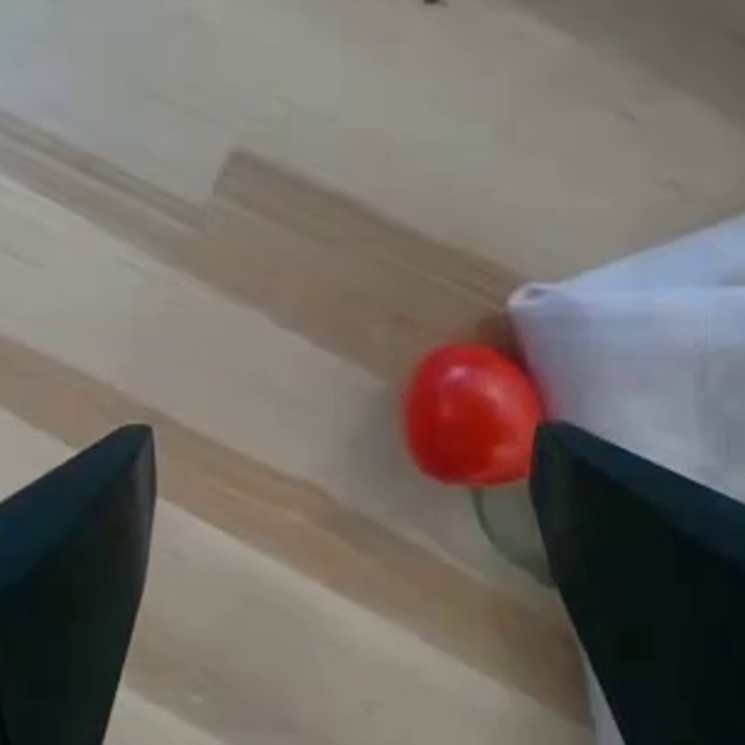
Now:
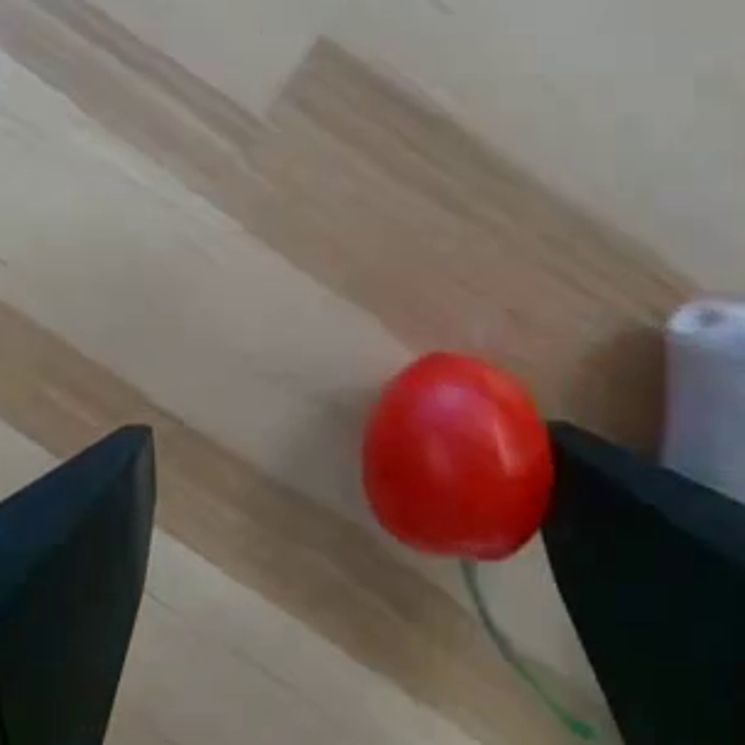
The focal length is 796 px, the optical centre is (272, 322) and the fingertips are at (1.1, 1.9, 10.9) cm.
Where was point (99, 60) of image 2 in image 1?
[94, 186]
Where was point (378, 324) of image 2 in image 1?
[314, 341]
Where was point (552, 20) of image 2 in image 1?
[392, 116]
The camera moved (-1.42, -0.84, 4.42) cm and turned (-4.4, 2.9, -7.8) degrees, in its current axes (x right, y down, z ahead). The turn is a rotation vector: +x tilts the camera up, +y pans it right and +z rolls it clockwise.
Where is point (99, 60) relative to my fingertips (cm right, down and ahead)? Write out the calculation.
In image 1: (94, 186)
Lens distortion: small
Without the rotation = (94, 186) rotated by (4.4, -2.9, 7.8) degrees = (73, 94)
Parallax in y = 94 - 60 = 34 px
Pixels from centre = 94 - 322 = -228 px
Depth = (focal length · move down - pixels from centre · move ahead) / parallax = (796 · (-0.84) - (-228) · 4.42) / 34 = (-668.64 - (-1007.76)) / 34 = 339.12 / 34 = 10.0 cm
Right of the camera = (x - centre x) · depth / focal length = (99 - 272) · 10.0 / 796 = -2.2 cm
Down from the camera = (y - centre y) · depth / focal length = (60 - 322) · 10.0 / 796 = -3.3 cm
From the fingertips = (right, down, depth) - fingertips = (-2.2, -3.3, 10.0) - (1.1, 1.9, 10.9) = (-3.3, -5.2, -0.9) cm
Would the fingertips close on that exact spot? no
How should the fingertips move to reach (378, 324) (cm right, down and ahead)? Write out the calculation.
In image 1: (314, 341)
Lens distortion: small
Without the rotation = (314, 341) rotated by (4.4, -2.9, 7.8) degrees = (275, 283)
Parallax in x = 275 - 378 = -103 px
Pixels from centre = 275 - 272 = 3 px
Depth = (focal length · move right - pixels from centre · move ahead) / parallax = (796 · (-1.42) - 3 · 4.42) / (-103) = (-1130.32 - 13.26) / (-103) = -1143.58 / (-103) = 11.1 cm
Right of the camera = (x - centre x) · depth / focal length = (378 - 272) · 11.1 / 796 = 1.5 cm
Down from the camera = (y - centre y) · depth / focal length = (324 - 322) · 11.1 / 796 = 0.0 cm
From the fingertips = (right, down, depth) - fingertips = (1.5, 0.0, 11.1) - (1.1, 1.9, 10.9) = (0.4, -1.9, 0.2) cm
Would the fingertips close on that exact spot? maybe
